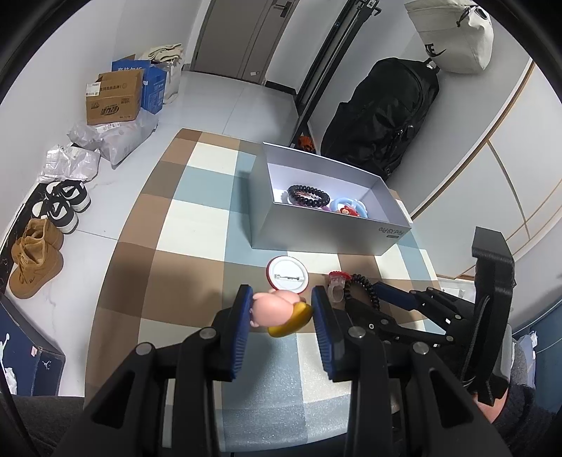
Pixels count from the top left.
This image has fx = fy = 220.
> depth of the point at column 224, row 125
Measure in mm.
around 1160mm
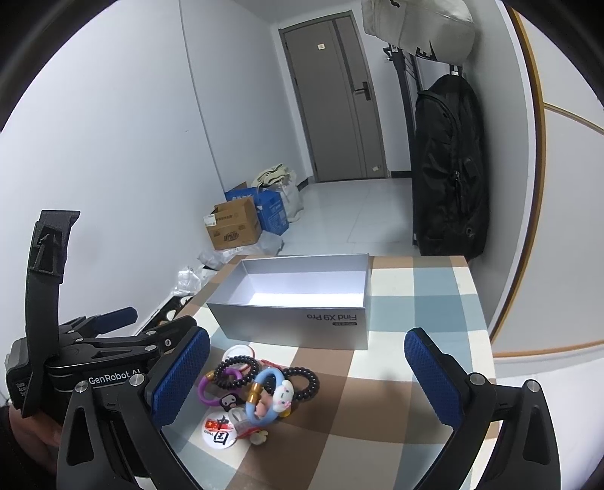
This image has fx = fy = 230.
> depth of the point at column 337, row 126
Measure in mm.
around 2198mm
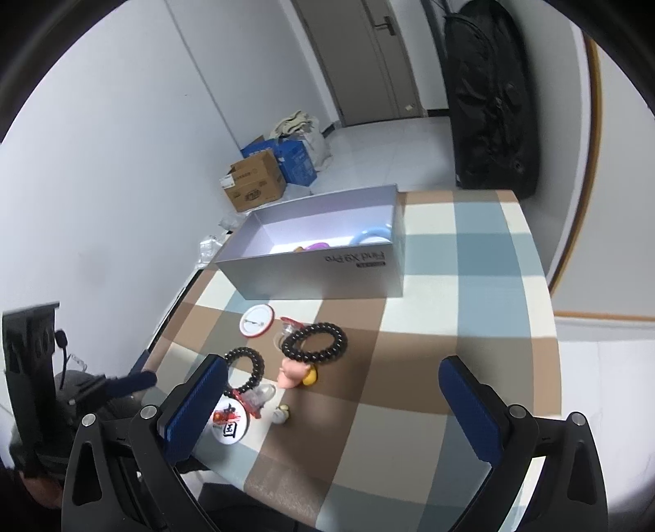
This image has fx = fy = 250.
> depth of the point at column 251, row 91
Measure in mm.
around 1225mm
